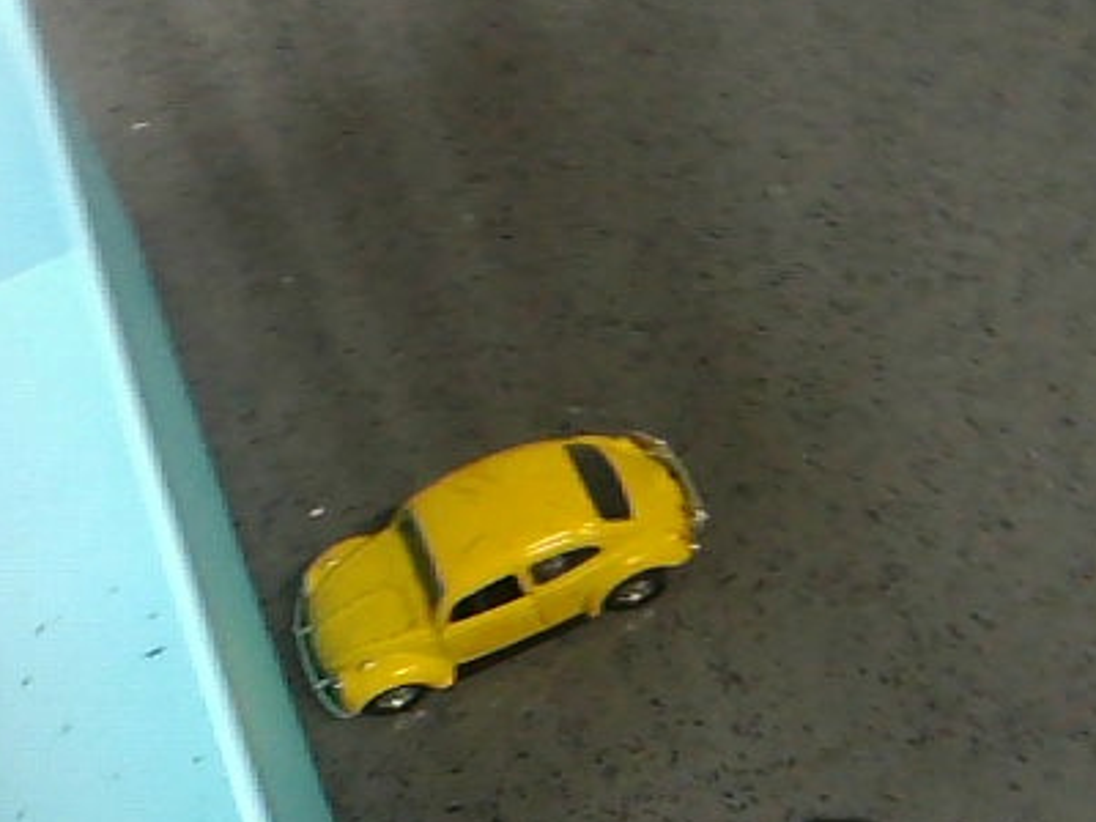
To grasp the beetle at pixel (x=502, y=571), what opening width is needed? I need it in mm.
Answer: 47 mm
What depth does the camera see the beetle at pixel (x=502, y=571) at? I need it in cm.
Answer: 33.0 cm
